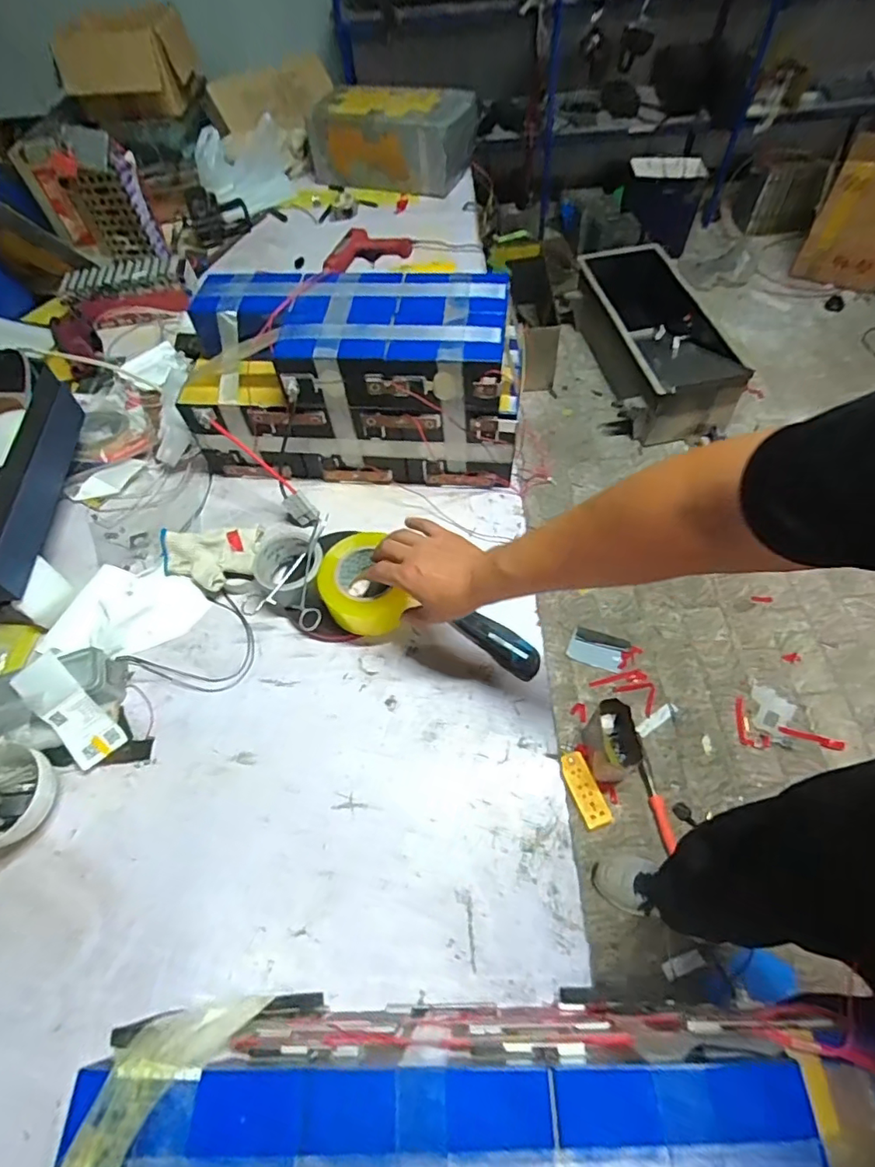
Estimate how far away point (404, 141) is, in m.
1.31
